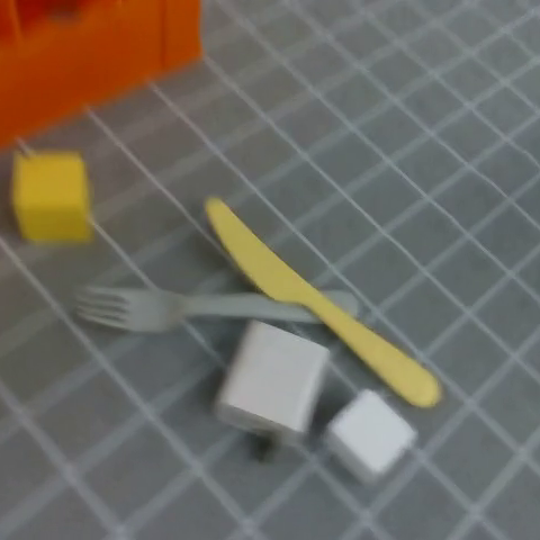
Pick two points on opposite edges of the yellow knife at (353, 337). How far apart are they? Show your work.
Actual size ~ 17.9 cm
Edges: (209, 219), (434, 404)
Apparent size = sqrt((434 - 209)**2 + (404 - 219)**2) = 291 px
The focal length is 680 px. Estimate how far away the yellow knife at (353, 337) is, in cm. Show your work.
Distance = focal length * actual size / apparent size = 680 * 17.9 / 291 = 41.8 cm
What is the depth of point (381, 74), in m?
0.555
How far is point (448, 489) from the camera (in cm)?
38.4
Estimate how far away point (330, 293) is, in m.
0.427
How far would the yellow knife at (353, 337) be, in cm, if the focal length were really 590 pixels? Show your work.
Distance = focal length * actual size / apparent size = 590 * 17.9 / 291 = 36.3 cm
